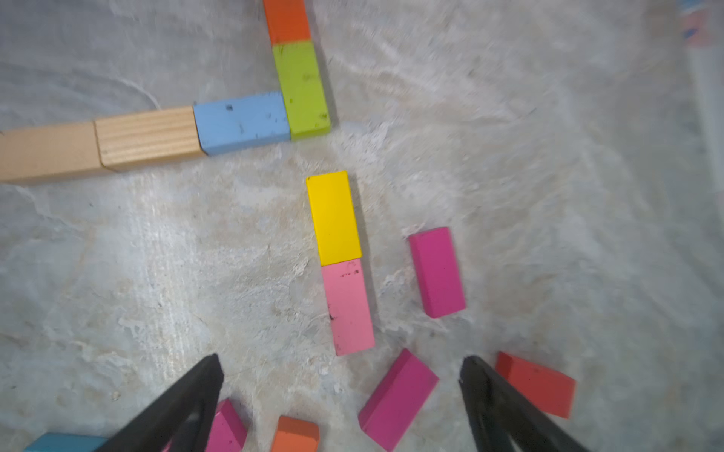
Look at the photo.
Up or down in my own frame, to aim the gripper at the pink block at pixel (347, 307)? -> It's down in the gripper's frame.
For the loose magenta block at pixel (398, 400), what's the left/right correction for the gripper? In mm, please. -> That's 36 millimeters right.
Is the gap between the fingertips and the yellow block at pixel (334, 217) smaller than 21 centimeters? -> Yes
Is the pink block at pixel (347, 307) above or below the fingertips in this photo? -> In the photo, the pink block at pixel (347, 307) is above the fingertips.
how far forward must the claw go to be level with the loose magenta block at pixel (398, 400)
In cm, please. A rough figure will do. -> That'd be 5 centimeters.
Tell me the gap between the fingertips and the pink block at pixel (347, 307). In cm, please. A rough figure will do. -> The gap is 8 centimeters.
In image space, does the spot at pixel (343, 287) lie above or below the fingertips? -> The spot at pixel (343, 287) appears above the fingertips in the photo.
